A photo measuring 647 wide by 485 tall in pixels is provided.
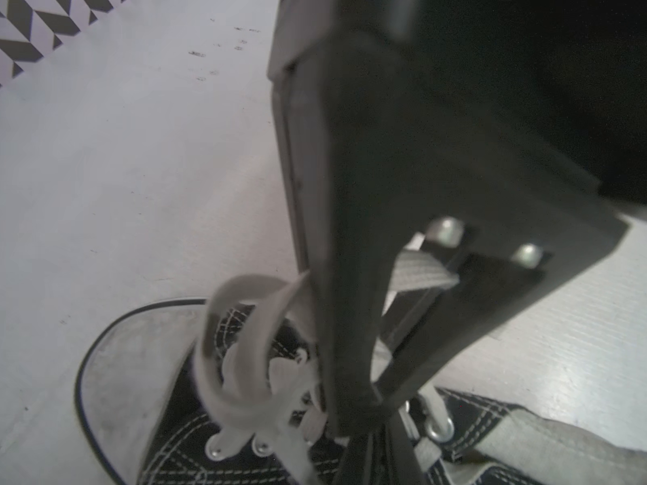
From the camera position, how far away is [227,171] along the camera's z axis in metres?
0.22

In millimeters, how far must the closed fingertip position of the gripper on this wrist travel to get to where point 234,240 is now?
131

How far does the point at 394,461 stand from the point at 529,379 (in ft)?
0.34

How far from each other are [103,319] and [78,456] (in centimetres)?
6.6

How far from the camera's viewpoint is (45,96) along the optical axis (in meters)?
0.31

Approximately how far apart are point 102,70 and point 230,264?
0.28 metres

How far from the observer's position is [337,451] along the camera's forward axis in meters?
0.10

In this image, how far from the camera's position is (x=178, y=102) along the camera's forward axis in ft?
0.88

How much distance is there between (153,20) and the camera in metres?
0.35

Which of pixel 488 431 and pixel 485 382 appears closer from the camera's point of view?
pixel 488 431

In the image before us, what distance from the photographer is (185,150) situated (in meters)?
0.24

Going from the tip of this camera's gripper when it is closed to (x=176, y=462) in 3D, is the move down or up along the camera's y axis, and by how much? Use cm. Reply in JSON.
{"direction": "down", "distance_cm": 2.2}

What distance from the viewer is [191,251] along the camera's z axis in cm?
19.1

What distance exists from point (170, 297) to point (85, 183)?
0.438 ft

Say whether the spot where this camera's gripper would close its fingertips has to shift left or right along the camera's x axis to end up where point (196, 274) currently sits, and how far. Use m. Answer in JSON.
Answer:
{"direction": "left", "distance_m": 0.091}

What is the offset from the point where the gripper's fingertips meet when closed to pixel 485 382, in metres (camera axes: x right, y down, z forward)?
(0.067, 0.011, 0.031)

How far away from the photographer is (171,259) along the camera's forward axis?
19.1cm

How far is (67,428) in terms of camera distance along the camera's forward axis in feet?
0.52

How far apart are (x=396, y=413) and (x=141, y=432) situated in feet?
0.45

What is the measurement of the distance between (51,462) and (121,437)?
3.8 cm

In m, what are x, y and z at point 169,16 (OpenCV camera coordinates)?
(-0.171, -0.238, 0.347)

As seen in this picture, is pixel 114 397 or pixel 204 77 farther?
pixel 204 77

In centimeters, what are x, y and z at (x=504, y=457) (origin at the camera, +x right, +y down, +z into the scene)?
(6.2, 7.0, 8.3)

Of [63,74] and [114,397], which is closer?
[114,397]

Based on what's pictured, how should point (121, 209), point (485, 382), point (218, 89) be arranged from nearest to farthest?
point (485, 382) → point (121, 209) → point (218, 89)

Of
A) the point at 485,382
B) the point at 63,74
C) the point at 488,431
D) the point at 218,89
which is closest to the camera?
the point at 488,431

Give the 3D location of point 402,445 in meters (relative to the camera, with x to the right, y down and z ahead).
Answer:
(0.020, 0.050, 0.067)
